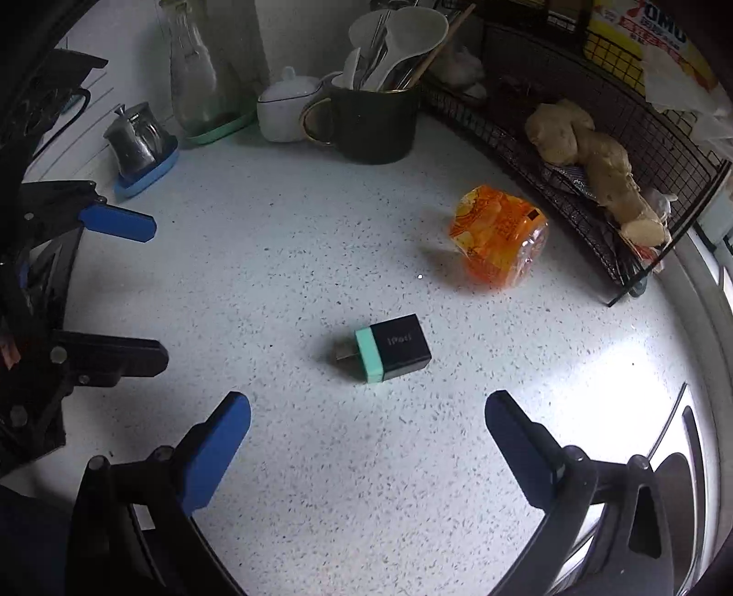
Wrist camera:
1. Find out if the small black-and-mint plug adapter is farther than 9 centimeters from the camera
yes
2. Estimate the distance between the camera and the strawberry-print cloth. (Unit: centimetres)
not in view
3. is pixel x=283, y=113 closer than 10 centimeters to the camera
no
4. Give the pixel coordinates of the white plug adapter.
not in this picture
